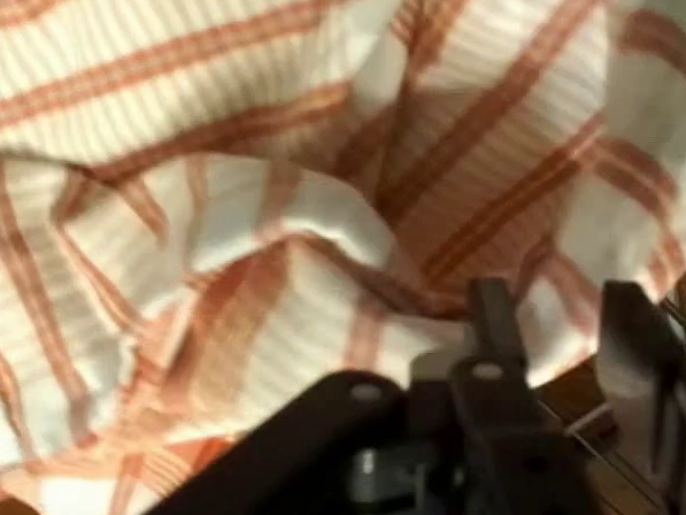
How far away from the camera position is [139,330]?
0.27 meters

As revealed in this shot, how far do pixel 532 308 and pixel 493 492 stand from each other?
0.10 meters

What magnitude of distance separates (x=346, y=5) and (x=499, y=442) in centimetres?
15.6

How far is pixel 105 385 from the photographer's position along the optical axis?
28.0cm

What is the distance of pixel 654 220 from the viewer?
19.1 cm

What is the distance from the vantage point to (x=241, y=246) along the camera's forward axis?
24.0cm

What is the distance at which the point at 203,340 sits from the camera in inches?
10.10

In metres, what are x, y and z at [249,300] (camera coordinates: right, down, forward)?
(-0.026, 0.012, 0.244)

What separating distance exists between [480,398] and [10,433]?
0.23 meters

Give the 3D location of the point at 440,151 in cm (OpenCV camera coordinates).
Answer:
(3.0, -3.2, 25.4)

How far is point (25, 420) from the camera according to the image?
29.5cm

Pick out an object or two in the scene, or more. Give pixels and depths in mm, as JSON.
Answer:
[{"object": "cloth", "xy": [231, 290], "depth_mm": 249}]

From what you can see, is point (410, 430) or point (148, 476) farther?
point (148, 476)

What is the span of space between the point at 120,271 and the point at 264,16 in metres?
0.09

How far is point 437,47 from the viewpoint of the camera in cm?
23.1

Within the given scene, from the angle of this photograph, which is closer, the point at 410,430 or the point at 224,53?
the point at 410,430

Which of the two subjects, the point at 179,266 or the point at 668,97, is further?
the point at 179,266

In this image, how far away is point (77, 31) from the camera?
10.03 inches
